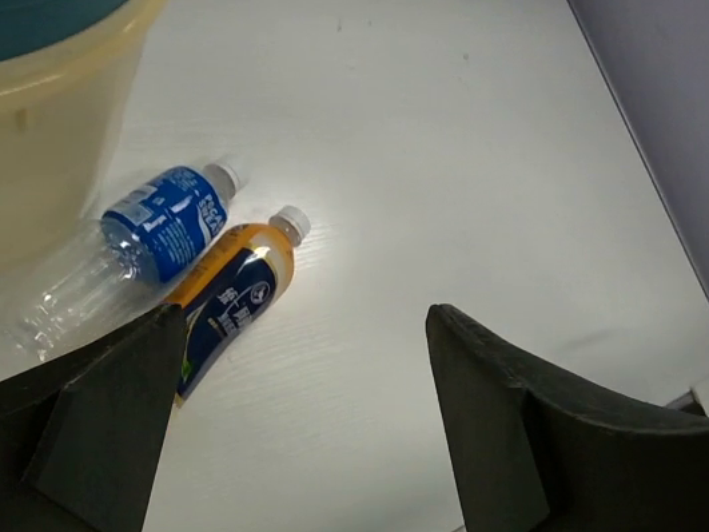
Does the orange bottle at (234, 301) have to shift right or left so it's in the horizontal middle of the photo?
Right
Assess: is the blue-labelled bottle at (154, 229) too wide for a finger spread of 140 millimeters?
No
left or right: which way should the blue-labelled bottle at (154, 229) move to be centred horizontally in the shot?
Right
